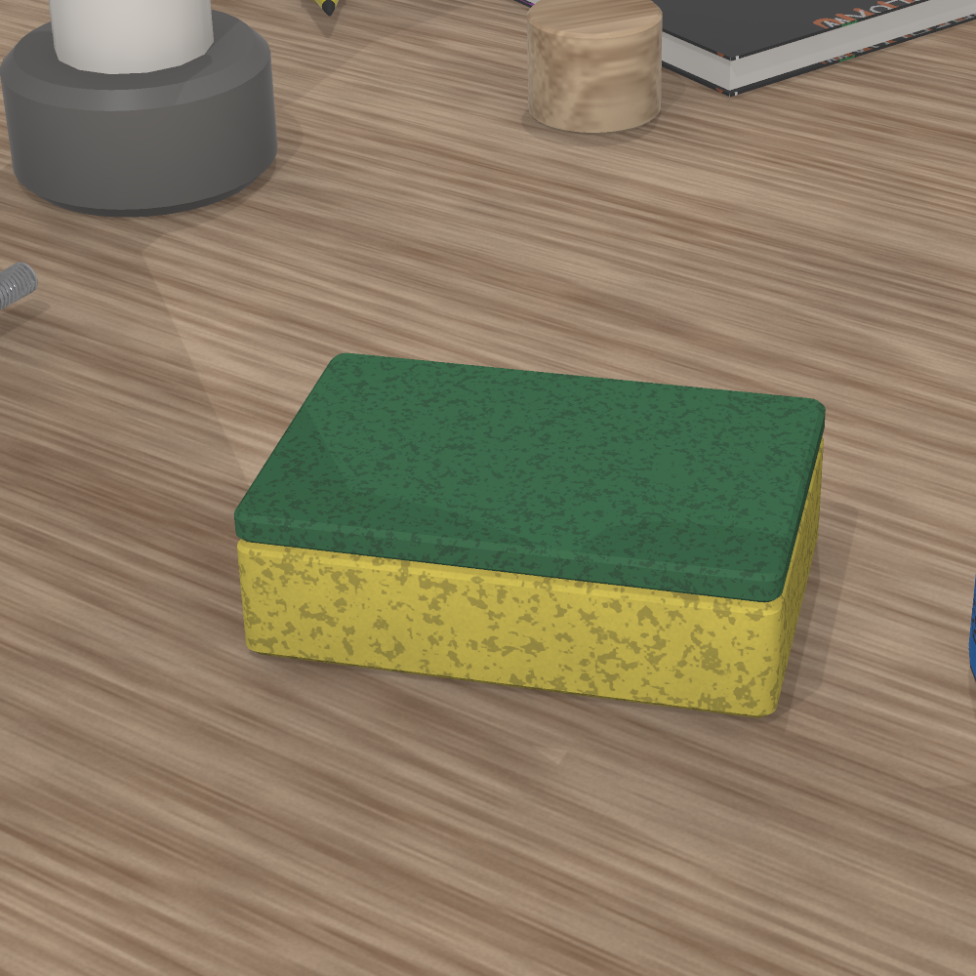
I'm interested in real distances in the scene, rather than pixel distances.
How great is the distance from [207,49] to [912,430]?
8.71 inches

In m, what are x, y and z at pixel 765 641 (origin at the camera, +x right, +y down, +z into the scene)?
(0.048, 0.027, 0.414)

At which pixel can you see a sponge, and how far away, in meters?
(537,532), 0.421 meters

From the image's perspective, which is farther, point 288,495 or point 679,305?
point 679,305

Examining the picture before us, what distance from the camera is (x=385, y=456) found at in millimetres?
445

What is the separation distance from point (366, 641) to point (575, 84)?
256 mm

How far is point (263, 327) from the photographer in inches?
22.04

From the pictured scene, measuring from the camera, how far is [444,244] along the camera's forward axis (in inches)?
23.47

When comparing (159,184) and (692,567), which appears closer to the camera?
(692,567)

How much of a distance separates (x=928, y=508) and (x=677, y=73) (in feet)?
0.80

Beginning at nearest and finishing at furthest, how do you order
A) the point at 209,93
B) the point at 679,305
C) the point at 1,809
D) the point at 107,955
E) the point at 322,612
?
the point at 107,955, the point at 1,809, the point at 322,612, the point at 679,305, the point at 209,93

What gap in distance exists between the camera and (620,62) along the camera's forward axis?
643mm

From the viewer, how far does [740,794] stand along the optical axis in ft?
1.33

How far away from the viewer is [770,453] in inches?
17.42

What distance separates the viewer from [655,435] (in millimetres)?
449

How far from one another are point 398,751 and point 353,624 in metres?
0.03

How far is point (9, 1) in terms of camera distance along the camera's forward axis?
757mm

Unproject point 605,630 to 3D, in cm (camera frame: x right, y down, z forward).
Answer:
(2.1, 2.5, 42.1)
